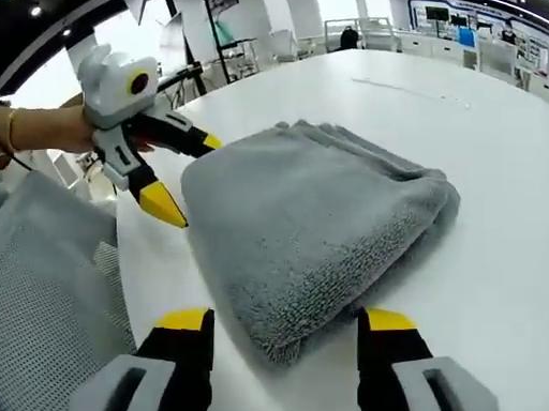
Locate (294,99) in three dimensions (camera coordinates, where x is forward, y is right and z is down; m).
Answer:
(0.433, 0.040, -0.222)

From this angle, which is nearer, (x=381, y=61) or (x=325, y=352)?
(x=325, y=352)

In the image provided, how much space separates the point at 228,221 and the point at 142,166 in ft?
0.34

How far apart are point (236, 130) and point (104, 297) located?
0.32m

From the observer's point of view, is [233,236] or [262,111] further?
[262,111]

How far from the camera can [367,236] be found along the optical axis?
108 millimetres

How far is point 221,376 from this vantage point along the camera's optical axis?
113mm

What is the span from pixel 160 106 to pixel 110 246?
183 millimetres

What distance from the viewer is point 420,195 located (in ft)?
0.39

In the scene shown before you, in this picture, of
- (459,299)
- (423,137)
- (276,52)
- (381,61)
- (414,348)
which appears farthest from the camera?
(276,52)

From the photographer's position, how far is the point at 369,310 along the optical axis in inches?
3.66

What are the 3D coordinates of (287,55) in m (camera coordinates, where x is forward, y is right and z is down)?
(2.844, 0.190, -2.252)

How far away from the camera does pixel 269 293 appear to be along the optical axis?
10.7 cm

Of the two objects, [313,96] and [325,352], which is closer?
[325,352]

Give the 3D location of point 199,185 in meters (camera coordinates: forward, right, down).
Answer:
(0.191, -0.065, -0.018)

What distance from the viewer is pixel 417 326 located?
105mm

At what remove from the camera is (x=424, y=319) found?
107 mm

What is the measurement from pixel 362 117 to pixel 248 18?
5.17 metres

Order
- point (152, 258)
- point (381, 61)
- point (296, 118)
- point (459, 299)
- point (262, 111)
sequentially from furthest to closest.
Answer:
point (381, 61)
point (262, 111)
point (296, 118)
point (152, 258)
point (459, 299)

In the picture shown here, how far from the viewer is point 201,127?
1.450ft

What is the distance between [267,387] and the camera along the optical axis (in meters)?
0.10

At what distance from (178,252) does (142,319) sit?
7.6cm

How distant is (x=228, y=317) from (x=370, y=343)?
10.5 cm
